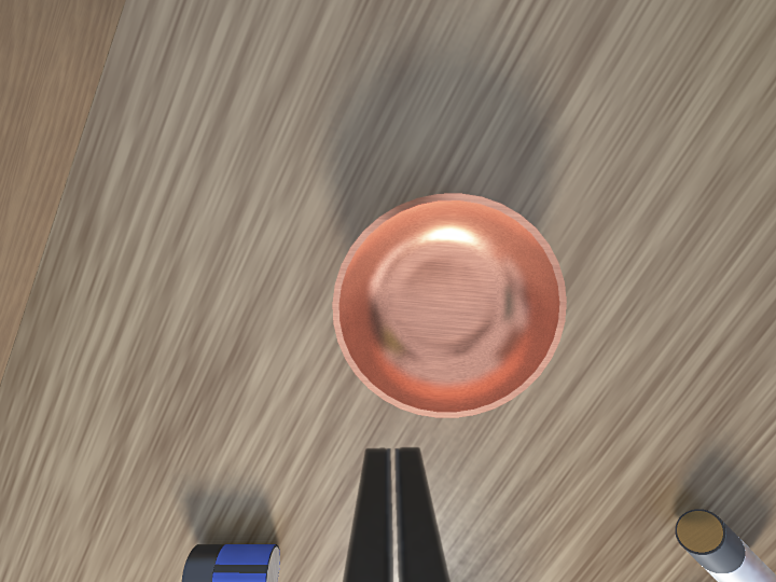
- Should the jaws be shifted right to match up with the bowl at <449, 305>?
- yes
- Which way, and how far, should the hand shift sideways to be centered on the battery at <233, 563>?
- left: 3.6 in
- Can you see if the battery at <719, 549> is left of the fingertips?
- no
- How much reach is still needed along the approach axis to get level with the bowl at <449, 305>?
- roughly 5.2 in
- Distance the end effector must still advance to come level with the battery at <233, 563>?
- roughly 4.1 in
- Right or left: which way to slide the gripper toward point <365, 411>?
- left
